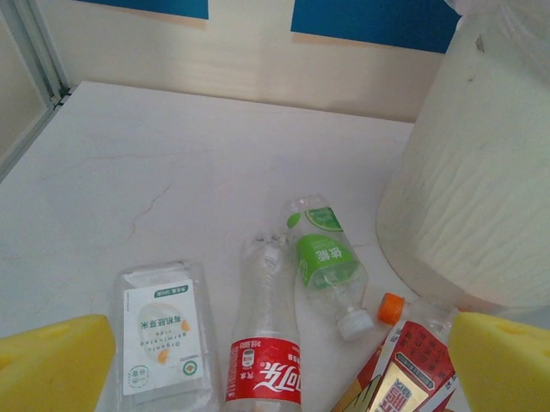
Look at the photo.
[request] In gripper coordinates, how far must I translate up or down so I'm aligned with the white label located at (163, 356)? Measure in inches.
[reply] 6.1 inches down
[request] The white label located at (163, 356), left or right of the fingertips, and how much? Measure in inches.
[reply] 3.6 inches left
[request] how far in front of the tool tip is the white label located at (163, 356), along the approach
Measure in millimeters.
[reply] roughly 120 millimeters
